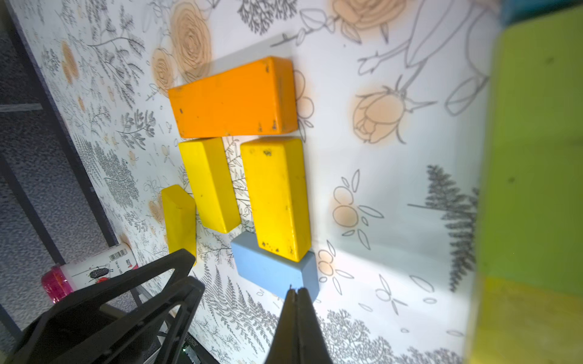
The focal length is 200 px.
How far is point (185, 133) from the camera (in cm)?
12.9
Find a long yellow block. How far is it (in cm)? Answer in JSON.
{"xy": [272, 156], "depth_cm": 9.2}
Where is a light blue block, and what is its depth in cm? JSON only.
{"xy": [276, 273], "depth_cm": 12.1}
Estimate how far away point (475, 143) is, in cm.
6.3
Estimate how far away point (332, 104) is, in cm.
8.4
